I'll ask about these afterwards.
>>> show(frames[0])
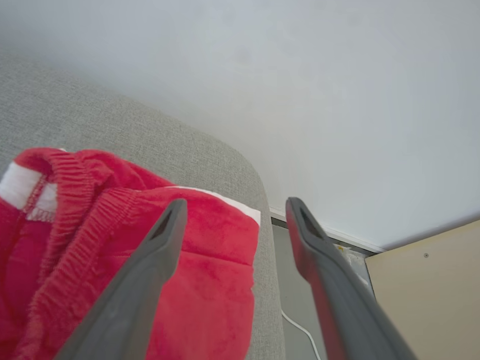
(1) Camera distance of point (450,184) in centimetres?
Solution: approx. 55 centimetres
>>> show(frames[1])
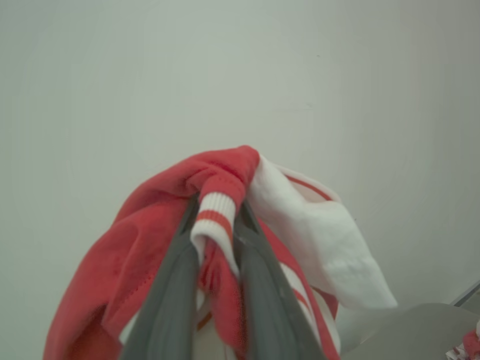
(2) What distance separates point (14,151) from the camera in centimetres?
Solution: approx. 31 centimetres
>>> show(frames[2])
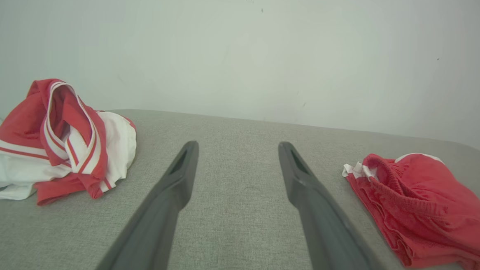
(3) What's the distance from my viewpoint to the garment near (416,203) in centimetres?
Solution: approx. 20 centimetres
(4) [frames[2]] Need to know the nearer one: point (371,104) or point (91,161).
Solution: point (91,161)
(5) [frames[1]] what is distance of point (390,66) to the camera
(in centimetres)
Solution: approx. 62 centimetres
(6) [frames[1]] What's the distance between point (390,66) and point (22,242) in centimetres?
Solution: approx. 84 centimetres
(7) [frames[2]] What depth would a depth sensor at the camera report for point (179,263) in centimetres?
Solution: approx. 18 centimetres
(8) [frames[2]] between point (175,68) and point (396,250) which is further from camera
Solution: point (175,68)
